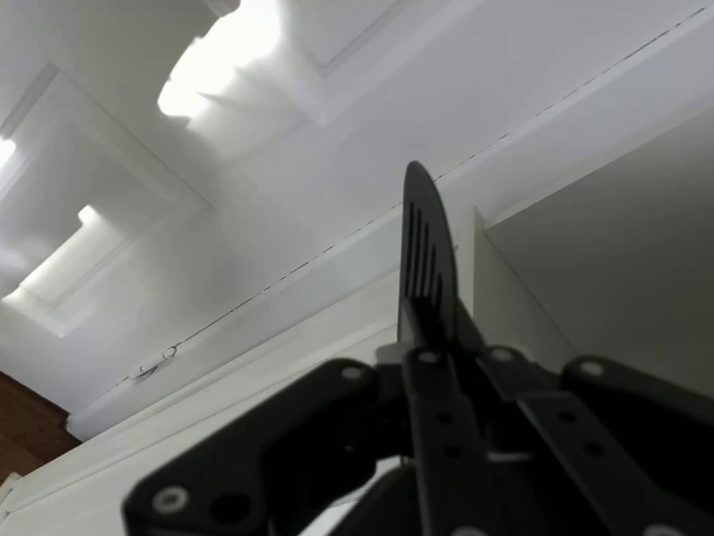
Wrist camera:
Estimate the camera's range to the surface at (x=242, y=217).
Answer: Approximately 608 mm
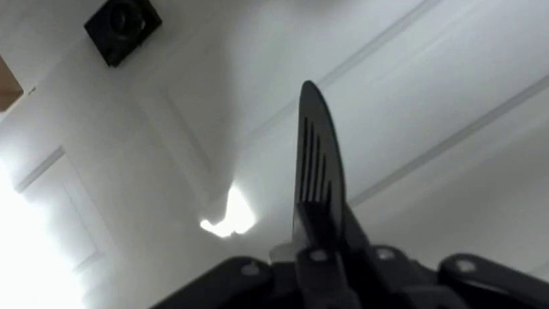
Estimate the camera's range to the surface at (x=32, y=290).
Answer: Approximately 810 mm
